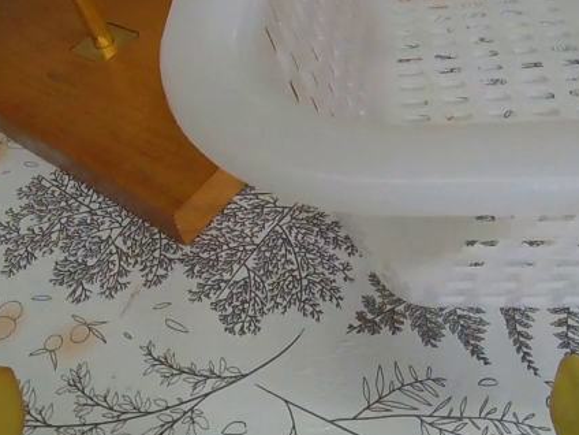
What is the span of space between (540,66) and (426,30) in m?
0.05

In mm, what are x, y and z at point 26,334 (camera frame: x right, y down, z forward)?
(-89, 39, 178)

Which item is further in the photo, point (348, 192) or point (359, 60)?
point (359, 60)

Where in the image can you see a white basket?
(284, 70)

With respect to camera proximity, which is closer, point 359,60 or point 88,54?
point 359,60

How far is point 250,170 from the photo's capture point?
69mm

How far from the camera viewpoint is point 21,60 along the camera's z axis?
0.813ft

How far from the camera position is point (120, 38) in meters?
0.25

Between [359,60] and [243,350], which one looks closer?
[243,350]

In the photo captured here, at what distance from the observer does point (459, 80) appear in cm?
21.7

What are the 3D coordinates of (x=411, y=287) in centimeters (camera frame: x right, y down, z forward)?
(3.2, 1.8, 14.3)

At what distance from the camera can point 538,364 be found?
15.1cm

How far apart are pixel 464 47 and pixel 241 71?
18.0cm

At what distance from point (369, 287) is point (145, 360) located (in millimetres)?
74

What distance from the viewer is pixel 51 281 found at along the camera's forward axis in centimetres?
19.0

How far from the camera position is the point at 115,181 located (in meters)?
0.19

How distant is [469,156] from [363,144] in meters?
0.01

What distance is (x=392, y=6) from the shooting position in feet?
0.83
